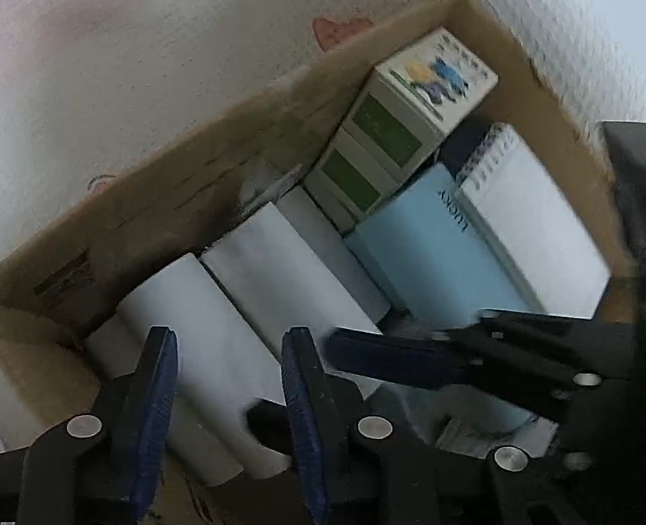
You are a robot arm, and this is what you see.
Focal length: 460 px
whether the spot at pixel (334, 11) is farther from the viewer than the spot at pixel (517, 263)
yes

whether the spot at pixel (498, 146) is farther from the viewer than the spot at pixel (269, 4)
no

Depth reading at the spot at pixel (583, 206) (cm)? Answer in a sentence.
Seen from the camera, the spot at pixel (583, 206) lies at a depth of 25.2 cm.

Range to the spot at pixel (53, 169) (cm)? Answer in a sentence.
The scene depth at the spot at pixel (53, 169) is 27.3 cm.

What is the distance between the camera and the spot at pixel (494, 152) (cm)? Answer in a sentence.
Looking through the camera, the spot at pixel (494, 152) is about 24.2 cm away.

What's the straight distance from the spot at pixel (517, 263) over to the spot at pixel (494, 152) (cm)? Answer in a sentence.
Between the spot at pixel (517, 263) and the spot at pixel (494, 152), the distance is 6.3 cm.

